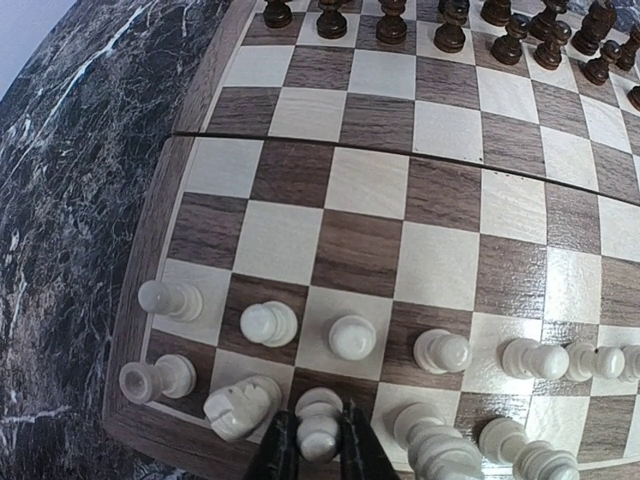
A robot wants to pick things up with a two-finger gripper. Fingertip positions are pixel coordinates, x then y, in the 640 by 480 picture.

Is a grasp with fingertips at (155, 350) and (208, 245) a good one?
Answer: No

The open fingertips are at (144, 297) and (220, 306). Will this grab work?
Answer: Yes

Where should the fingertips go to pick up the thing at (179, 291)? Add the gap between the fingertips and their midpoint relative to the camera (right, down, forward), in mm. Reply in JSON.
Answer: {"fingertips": [[132, 296], [236, 300]], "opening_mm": 46, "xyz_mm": [-50, 22, 122]}

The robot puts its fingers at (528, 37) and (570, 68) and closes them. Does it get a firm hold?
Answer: Yes

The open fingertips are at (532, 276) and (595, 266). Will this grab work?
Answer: No

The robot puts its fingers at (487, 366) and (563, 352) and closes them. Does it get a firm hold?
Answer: Yes

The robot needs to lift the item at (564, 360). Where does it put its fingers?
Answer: [[514, 414], [532, 303]]

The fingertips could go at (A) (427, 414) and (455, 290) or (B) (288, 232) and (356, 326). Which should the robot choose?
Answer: A

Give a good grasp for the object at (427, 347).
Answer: [[405, 300], [465, 398]]

